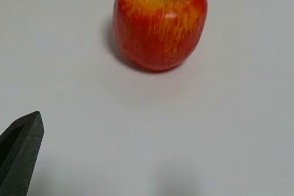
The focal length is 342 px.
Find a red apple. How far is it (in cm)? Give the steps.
Pixel: (160, 16)
Opposite edges: (113, 7), (203, 29)
Size in pixels = √((203 − 113)² + (29 − 7)²) = 93 px
Real size ≈ 7.4 cm
Distance = focal length × real size / size in pixels = 342 × 7.4 / 93 = 27.2 cm
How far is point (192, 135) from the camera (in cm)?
27.6
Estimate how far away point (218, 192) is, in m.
0.25
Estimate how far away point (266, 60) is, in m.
0.34
